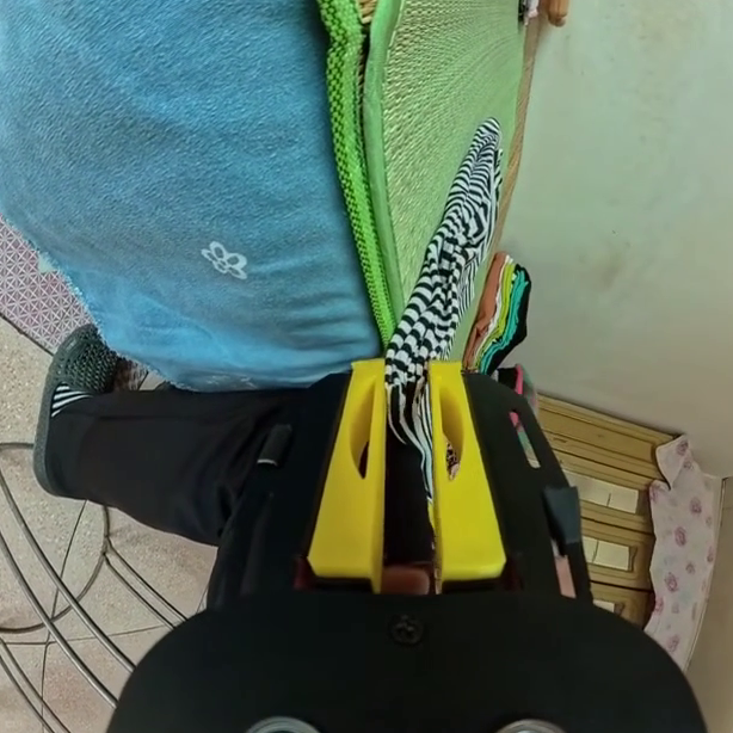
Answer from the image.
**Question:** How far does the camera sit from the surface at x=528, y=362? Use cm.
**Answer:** I'd say 200.7 centimetres.

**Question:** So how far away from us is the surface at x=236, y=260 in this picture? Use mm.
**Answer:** That's 162 millimetres.

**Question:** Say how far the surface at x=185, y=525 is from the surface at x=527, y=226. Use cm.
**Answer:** 151.5 centimetres

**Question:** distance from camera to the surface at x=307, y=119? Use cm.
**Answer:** The surface at x=307, y=119 sits about 10.3 centimetres away.

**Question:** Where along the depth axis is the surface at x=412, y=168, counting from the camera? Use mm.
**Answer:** Somewhere near 176 millimetres.

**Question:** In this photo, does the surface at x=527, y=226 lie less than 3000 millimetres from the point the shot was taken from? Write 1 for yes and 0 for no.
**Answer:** 1

